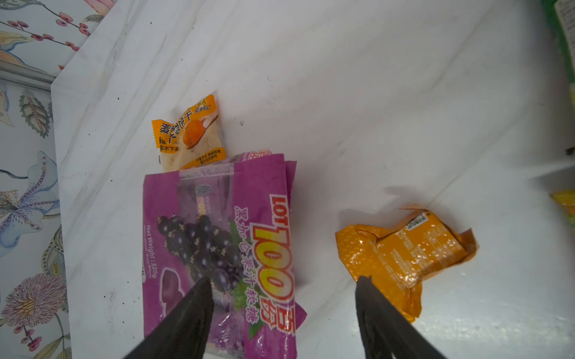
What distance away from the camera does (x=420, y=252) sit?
131mm

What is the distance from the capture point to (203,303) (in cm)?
8.5

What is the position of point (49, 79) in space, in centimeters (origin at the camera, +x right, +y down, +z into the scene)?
(-56.0, -21.2, 47.9)

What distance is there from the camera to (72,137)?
1.322 ft

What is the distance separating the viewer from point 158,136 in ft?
0.775

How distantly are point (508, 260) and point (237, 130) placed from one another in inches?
9.11

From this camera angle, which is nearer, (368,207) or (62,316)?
(368,207)

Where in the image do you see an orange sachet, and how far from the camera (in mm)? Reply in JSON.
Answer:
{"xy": [404, 248], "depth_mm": 136}

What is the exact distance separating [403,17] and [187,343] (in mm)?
223

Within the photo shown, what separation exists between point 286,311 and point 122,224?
320 mm

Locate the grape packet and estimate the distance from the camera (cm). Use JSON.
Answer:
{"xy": [218, 232], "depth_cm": 14.6}

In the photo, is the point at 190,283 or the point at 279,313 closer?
the point at 279,313

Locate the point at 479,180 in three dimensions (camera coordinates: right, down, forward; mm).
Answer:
(126, 3, 130)

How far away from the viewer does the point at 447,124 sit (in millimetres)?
138

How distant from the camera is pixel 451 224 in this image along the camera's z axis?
5.38 inches

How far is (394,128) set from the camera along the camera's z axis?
5.98 inches

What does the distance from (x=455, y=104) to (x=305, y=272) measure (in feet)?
0.541

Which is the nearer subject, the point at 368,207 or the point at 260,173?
the point at 260,173

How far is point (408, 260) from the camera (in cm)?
13.5
